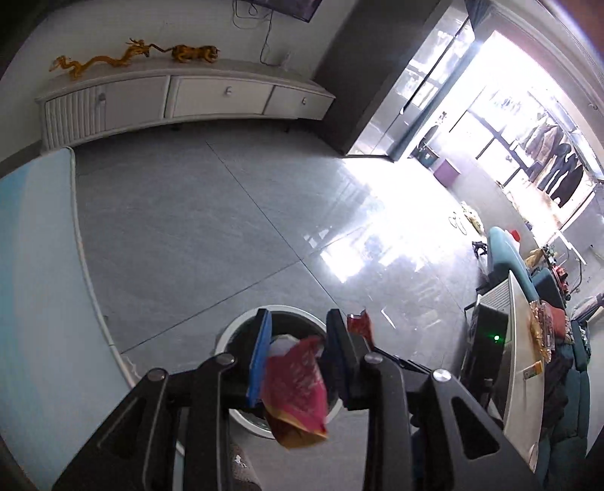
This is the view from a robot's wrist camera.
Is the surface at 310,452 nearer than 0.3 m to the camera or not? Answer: no
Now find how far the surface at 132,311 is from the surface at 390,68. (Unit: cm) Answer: approx 183.6 cm
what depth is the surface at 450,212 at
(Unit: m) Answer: 2.321 m or so.
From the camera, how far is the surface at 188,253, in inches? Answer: Approximately 27.0 in.
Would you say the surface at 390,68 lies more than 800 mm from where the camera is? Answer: yes
